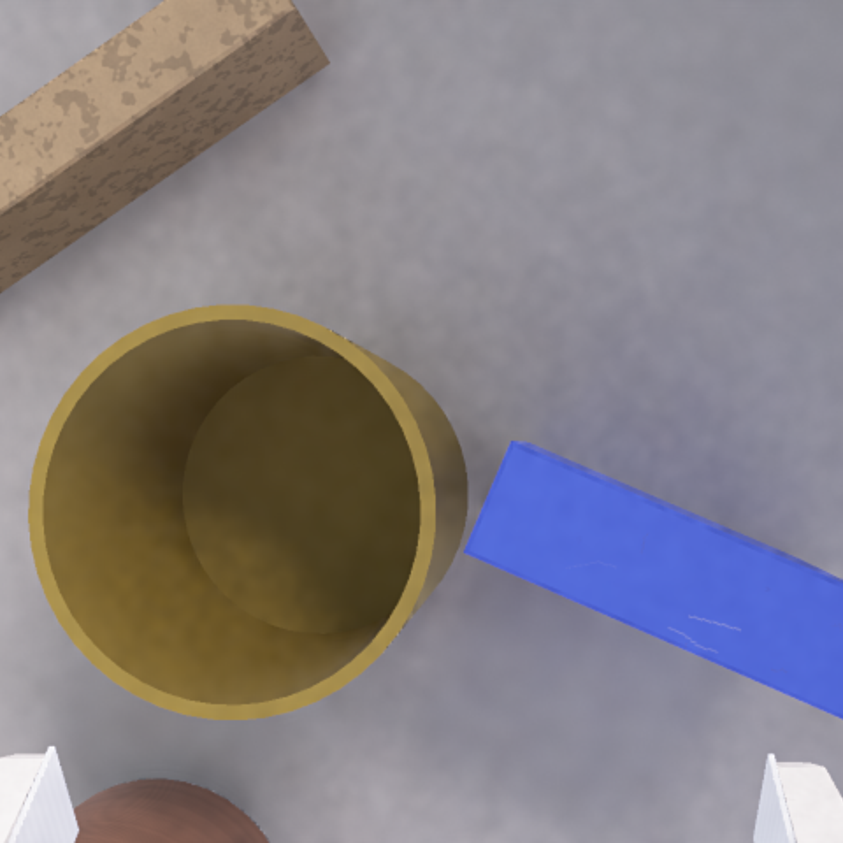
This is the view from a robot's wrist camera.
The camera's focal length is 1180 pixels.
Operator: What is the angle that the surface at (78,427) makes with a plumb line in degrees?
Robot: 0 deg.
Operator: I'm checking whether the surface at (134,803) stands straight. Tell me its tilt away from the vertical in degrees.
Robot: 0 deg.
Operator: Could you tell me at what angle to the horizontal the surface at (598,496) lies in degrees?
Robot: 0 deg.
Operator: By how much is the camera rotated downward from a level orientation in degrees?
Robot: 83 deg.
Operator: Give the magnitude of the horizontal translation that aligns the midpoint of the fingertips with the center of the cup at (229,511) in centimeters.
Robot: 5.1 centimeters.
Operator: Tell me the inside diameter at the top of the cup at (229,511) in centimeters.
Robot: 7.0 centimeters.
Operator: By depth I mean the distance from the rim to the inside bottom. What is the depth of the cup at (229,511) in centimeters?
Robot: 7.7 centimeters.
